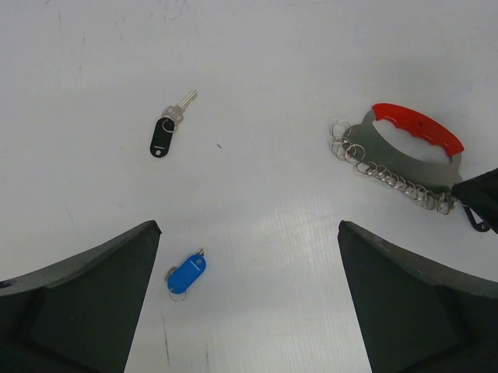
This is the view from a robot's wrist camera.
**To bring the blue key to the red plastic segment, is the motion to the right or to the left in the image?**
Right.

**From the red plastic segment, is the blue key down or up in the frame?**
Down.

